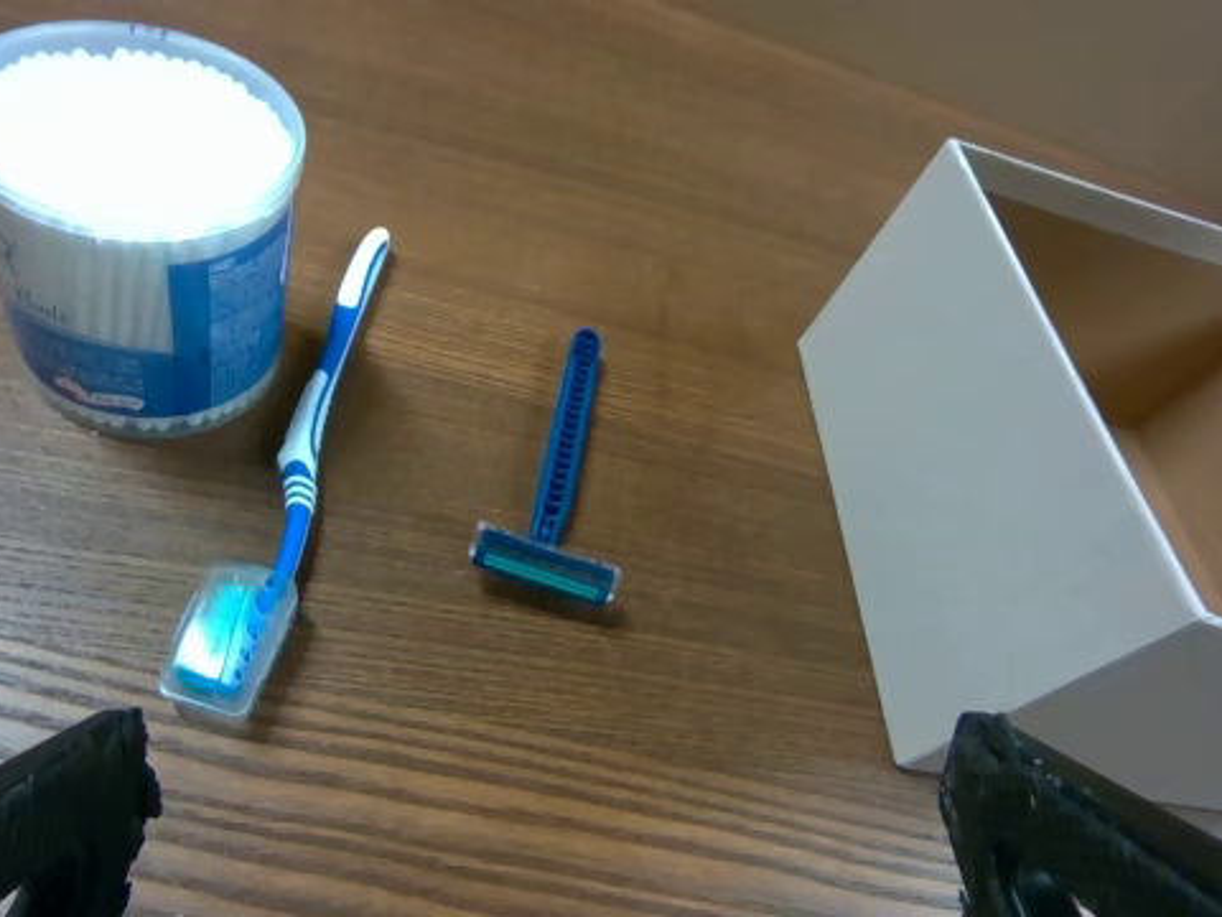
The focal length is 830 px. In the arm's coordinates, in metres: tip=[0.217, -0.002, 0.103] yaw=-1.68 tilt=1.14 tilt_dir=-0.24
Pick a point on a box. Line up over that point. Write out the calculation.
Box: pixel (1085, 538)
Spot straight below the gripper: below the image
Gap right in the image: about 0.142 m
Gap up in the image: about 0.075 m
Image right, in the arm's axes = (cos(yaw), sin(yaw)) = (cos(-1.68), sin(-1.68)) = (-0.109, -0.994)
Image up, in the arm's axes = (-sin(yaw), cos(yaw)) = (0.994, -0.109)
Move = gap right * image right + gap up * image up = 0.142 * (-0.109, -0.994) + 0.075 * (0.994, -0.109) = (0.059, -0.149) m
Target = tip + move = (0.217, -0.002) + (0.059, -0.149) = (0.276, -0.151) m
Distance to move = sqrt(0.059^2 + (-0.149)^2) = 0.160 m
Lined up already (within 0.02 m)? 0.160 >= 0.02, so no
